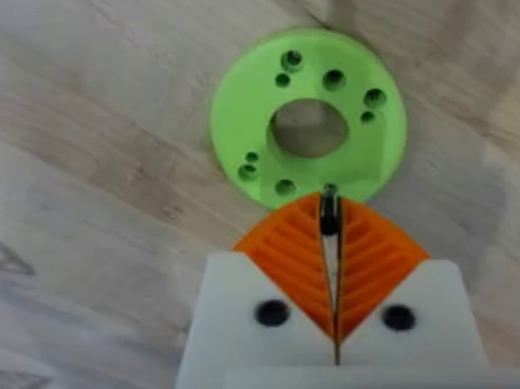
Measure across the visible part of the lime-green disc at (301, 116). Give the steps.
Real span ≈ 8.6 cm
Endpoints: (210, 124), (404, 108)
Apparent span = √((404 − 210)² + (124 − 108)²) = 195 px
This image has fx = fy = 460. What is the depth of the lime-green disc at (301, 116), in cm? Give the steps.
Depth = focal length × real span / apparent span = 460 × 8.6 / 195 = 20.3 cm
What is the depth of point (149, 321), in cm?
29.6
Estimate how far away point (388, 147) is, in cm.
20.9
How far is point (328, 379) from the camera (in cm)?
10.8
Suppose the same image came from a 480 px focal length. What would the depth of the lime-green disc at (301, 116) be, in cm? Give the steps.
Depth = focal length × real span / apparent span = 480 × 8.6 / 195 = 21.2 cm
